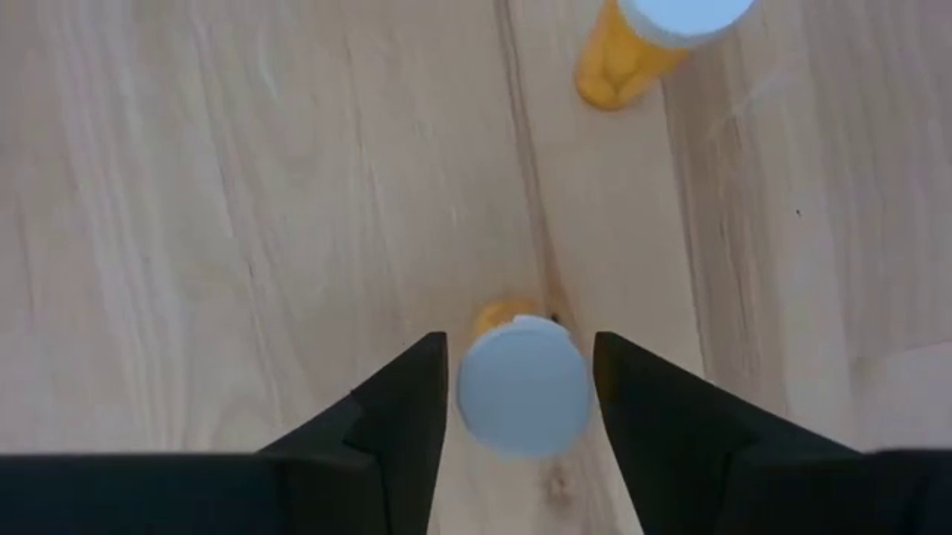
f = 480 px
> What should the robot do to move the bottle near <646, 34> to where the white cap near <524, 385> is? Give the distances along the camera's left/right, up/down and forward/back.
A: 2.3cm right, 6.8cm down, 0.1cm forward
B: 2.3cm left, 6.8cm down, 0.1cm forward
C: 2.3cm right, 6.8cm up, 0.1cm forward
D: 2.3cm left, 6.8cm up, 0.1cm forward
B
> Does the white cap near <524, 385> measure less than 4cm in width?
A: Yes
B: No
A
